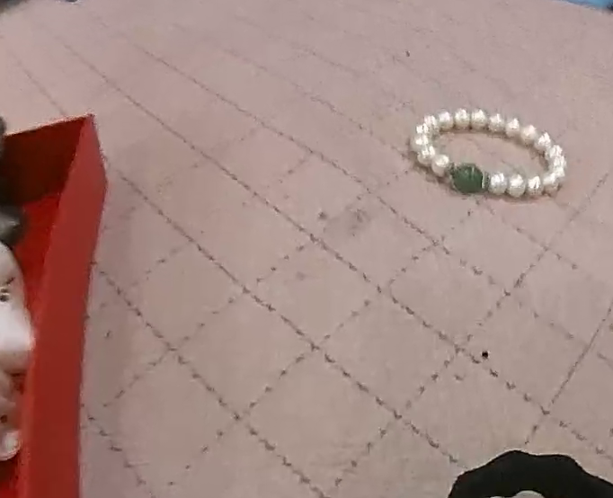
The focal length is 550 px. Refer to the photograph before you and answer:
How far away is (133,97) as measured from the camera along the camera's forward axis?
286 millimetres

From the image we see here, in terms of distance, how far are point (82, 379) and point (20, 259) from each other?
6.8cm

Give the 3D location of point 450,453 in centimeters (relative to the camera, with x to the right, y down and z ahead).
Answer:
(4.0, 5.7, 14.3)

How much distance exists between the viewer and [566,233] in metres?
0.209

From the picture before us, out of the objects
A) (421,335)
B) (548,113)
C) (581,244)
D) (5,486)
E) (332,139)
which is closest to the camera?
(5,486)

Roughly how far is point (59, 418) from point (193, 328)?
0.055 metres

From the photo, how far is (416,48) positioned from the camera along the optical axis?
1.058 ft

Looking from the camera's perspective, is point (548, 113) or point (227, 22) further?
point (227, 22)

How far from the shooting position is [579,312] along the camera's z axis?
0.589 feet

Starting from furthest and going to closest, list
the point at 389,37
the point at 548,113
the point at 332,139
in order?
the point at 389,37 > the point at 548,113 > the point at 332,139

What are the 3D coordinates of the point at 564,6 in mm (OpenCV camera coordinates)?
(202, -222, 410)

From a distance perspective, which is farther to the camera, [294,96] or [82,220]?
[294,96]

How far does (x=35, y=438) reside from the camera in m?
0.115

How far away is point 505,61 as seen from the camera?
31.9 cm

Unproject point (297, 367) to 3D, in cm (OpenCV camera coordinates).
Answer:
(-0.3, 3.5, 16.5)

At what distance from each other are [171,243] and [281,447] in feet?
0.308

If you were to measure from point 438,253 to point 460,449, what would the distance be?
0.079 meters

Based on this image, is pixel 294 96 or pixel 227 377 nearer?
pixel 227 377

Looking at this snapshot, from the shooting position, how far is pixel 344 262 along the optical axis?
0.197 metres

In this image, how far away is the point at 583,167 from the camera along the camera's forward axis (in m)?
0.243

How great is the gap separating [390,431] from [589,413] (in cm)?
6.4

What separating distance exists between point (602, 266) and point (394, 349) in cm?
9.6

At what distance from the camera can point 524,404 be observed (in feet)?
0.502
